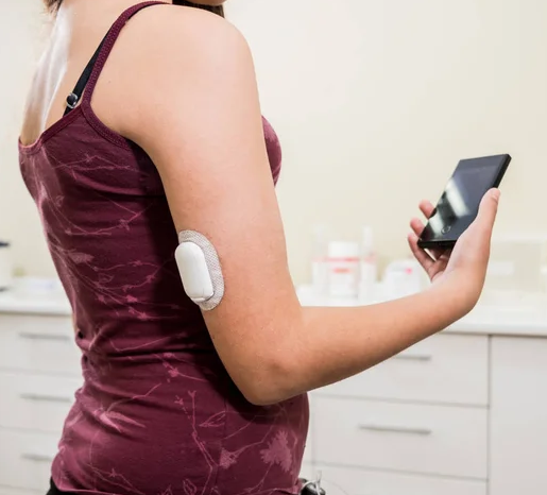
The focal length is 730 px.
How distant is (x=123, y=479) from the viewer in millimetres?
629

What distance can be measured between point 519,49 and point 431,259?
1.25 metres

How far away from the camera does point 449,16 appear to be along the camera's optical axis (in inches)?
76.0

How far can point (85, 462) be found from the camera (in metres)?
0.65

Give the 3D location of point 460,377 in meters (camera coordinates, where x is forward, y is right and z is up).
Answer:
(1.52, 0.39, -0.27)

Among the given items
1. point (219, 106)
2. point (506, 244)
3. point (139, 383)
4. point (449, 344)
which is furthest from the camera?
point (506, 244)

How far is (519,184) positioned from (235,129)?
60.8 inches

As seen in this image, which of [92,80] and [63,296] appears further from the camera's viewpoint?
[63,296]

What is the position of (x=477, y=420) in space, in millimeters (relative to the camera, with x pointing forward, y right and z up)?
(1515, 426, -361)

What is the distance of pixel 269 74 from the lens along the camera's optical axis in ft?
6.91

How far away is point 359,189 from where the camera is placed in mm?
2046

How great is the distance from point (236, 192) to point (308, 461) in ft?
4.08

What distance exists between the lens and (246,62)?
0.55 meters

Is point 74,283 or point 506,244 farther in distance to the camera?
point 506,244

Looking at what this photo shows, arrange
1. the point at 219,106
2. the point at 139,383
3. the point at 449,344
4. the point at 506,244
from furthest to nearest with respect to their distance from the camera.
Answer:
1. the point at 506,244
2. the point at 449,344
3. the point at 139,383
4. the point at 219,106

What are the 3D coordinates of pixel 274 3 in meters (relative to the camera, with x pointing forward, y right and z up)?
(2.08, 0.00, 0.70)

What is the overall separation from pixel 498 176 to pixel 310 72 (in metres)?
1.32

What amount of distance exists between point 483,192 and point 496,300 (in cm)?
102

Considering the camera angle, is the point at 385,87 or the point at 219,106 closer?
the point at 219,106

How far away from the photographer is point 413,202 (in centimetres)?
201

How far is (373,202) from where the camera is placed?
2.04 meters

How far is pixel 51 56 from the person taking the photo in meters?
0.68

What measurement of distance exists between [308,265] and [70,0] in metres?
1.52
